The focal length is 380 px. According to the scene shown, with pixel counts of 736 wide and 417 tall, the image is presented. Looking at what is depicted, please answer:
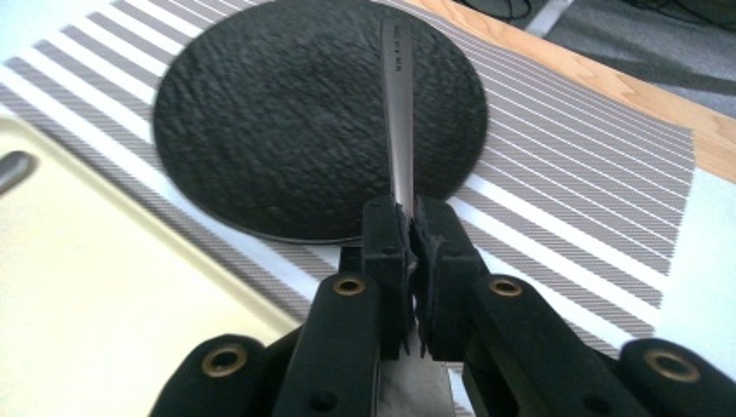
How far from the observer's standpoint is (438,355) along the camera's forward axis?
80 millimetres

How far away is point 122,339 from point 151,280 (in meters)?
0.030

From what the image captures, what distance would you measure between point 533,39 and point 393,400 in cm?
36.7

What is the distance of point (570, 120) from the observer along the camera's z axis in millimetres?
272

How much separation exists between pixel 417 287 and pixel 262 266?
0.137 m

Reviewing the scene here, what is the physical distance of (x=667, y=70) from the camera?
127.7 cm

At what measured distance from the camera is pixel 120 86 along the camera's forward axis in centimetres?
26.5

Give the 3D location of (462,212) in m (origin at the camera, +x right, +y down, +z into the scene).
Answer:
(0.057, 0.003, 0.228)

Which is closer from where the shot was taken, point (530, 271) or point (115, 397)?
point (115, 397)

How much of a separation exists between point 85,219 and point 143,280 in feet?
0.176

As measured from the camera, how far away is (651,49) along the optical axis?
1.328m

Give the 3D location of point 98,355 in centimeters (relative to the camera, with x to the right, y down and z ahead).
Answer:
(-12.6, 6.9, 17.6)

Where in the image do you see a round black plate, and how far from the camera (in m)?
(302,112), 0.250 m

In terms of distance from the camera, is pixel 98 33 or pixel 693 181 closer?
pixel 693 181

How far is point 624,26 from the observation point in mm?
1389

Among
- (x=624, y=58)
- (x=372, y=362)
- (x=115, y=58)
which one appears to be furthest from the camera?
(x=624, y=58)

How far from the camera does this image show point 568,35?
4.434 feet

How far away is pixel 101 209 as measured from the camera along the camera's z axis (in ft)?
0.696
